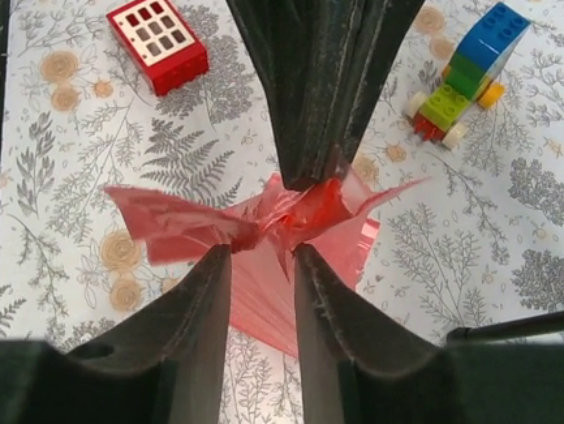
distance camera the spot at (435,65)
0.548 metres

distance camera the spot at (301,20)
0.123 metres

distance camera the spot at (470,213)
0.493 metres

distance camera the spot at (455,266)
0.474 metres

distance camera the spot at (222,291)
0.120 metres

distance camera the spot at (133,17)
0.508 metres

